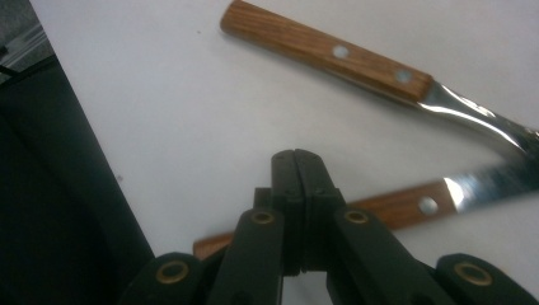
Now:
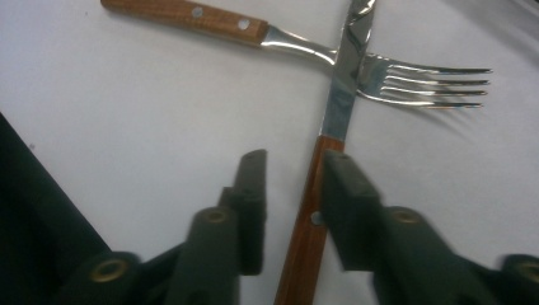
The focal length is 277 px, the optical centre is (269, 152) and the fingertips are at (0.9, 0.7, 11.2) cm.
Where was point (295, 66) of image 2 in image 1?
[456, 136]
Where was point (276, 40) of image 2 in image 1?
[444, 104]
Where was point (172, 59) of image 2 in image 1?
[294, 101]
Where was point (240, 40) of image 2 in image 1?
[391, 94]
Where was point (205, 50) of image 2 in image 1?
[337, 96]
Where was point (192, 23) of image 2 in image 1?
[332, 64]
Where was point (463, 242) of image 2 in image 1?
out of view
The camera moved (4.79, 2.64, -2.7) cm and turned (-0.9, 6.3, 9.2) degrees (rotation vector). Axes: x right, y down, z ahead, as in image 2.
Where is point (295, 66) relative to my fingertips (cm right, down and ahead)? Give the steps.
Match in image 1: (456, 136)
Lens distortion: small
Without the rotation = (456, 136) rotated by (0.9, -6.3, -9.2) degrees = (410, 107)
Disparity in x = 410 - 295 = 115 px
Pixels from centre = 410 - 269 = 141 px
Depth = (focal length * move right - pixels from centre * move ahead) / disparity = (277 * 4.79 - 141 * (-2.7)) / 115 = (1326.83 - (-380.7)) / 115 = 1707.53 / 115 = 14.8 cm
Right of the camera = (x - centre x) * depth / focal length = (295 - 269) * 14.8 / 277 = 1.4 cm
Down from the camera = (y - centre y) * depth / focal length = (66 - 152) * 14.8 / 277 = -4.6 cm
Offset = (right, down, depth) - fingertips = (1.4, -4.6, 14.8) - (0.9, 0.7, 11.2) = (0.5, -5.3, 3.6) cm
Between the fingers? no
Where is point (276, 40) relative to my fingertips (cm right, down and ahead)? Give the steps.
Match in image 1: (444, 104)
Lens distortion: small
Without the rotation = (444, 104) rotated by (0.9, -6.3, -9.2) degrees = (395, 79)
Disparity in x = 395 - 276 = 119 px
Pixels from centre = 395 - 269 = 126 px
Depth = (focal length * move right - pixels from centre * move ahead) / disparity = (277 * 4.79 - 126 * (-2.7)) / 119 = (1326.83 - (-340.2)) / 119 = 1667.03 / 119 = 14.0 cm
Right of the camera = (x - centre x) * depth / focal length = (276 - 269) * 14.0 / 277 = 0.4 cm
Down from the camera = (y - centre y) * depth / focal length = (40 - 152) * 14.0 / 277 = -5.7 cm
Offset = (right, down, depth) - fingertips = (0.4, -5.7, 14.0) - (0.9, 0.7, 11.2) = (-0.5, -6.4, 2.8) cm
Between the fingers? no
